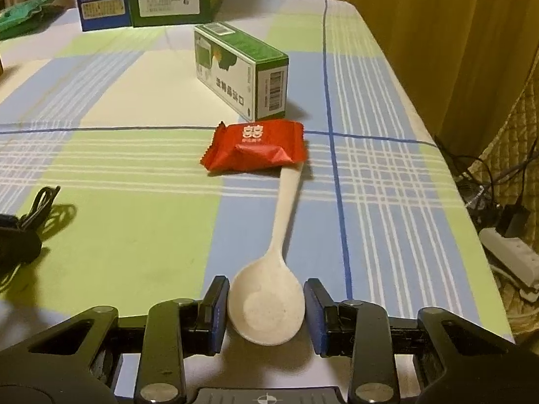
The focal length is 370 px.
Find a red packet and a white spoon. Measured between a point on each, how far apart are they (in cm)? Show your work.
Red packet: pixel (255, 152), depth: about 24.6 cm
White spoon: pixel (268, 309), depth: about 15.0 cm
Offset across the image: about 7.7 cm
Depth offset = 24.6 - 15.0 = 9.6 cm
Distance = sqrt(offset across the image^2 + depth offset^2) = sqrt(7.7^2 + 9.6^2) = 12.3 cm
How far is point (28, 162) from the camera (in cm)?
26.3
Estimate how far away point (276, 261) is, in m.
0.167
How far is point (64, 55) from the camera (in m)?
0.431
